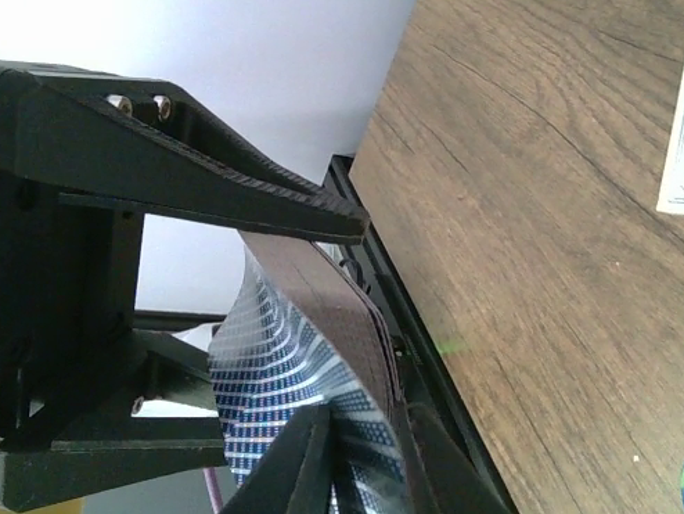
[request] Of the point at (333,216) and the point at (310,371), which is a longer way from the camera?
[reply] point at (333,216)
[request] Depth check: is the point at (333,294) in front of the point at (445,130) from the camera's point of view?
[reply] Yes
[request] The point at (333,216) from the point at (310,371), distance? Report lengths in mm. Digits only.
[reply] 40
